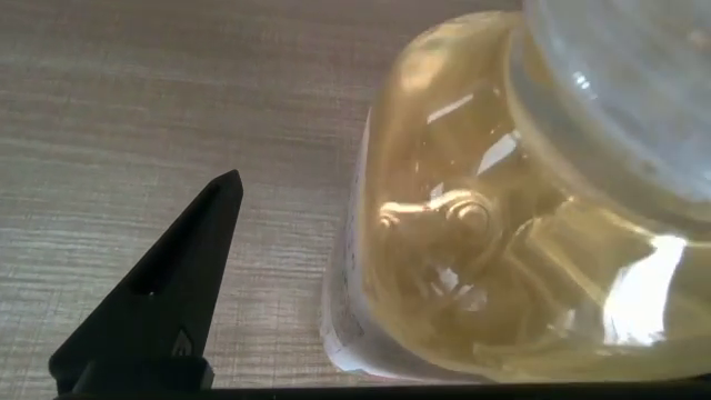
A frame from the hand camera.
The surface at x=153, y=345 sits seven centimetres from the camera.
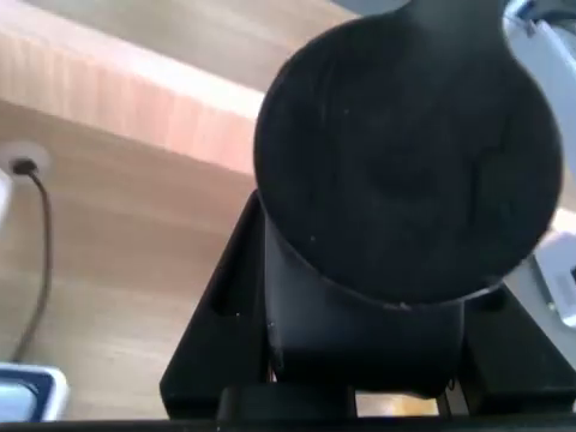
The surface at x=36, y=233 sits forty-two centimetres from the camera.
